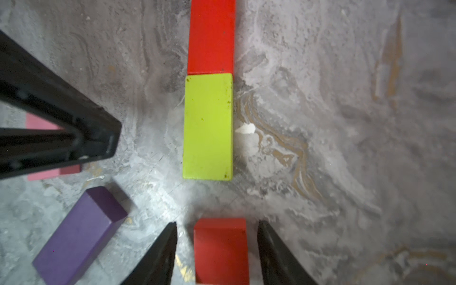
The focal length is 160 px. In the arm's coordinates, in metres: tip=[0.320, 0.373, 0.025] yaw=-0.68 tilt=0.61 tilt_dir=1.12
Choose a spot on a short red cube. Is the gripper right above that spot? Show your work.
Short red cube: pixel (220, 249)
Going straight down, the gripper lands at: (220, 231)
Gap right in the image ≈ 0.002 m
Gap up in the image ≈ -0.006 m
Image right, in the arm's axes = (cos(yaw), sin(yaw)) = (cos(-0.68), sin(-0.68)) = (0.778, -0.629)
Image up, in the arm's axes = (-sin(yaw), cos(yaw)) = (0.629, 0.778)
Move = gap right * image right + gap up * image up = 0.002 * (0.778, -0.629) + (-0.006) * (0.629, 0.778) = (-0.002, -0.006) m
Goal = tip + move = (0.320, 0.373) + (-0.002, -0.006) = (0.318, 0.367) m
Length of the move = sqrt((-0.002)^2 + (-0.006)^2) = 0.006 m
Lined up (within 0.02 m)? 0.006 < 0.02, so yes
